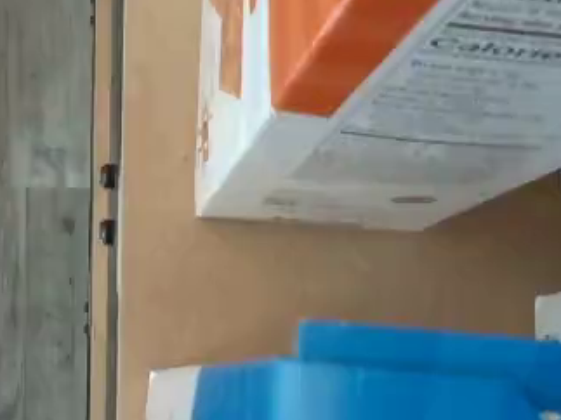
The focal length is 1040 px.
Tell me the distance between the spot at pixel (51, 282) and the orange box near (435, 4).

35.9 inches

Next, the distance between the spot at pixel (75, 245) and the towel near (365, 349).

No towel in this image

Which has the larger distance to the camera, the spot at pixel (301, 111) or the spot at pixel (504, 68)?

The spot at pixel (301, 111)

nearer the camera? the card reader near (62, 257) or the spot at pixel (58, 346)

Not in frame

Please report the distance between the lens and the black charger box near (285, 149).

Not in this picture

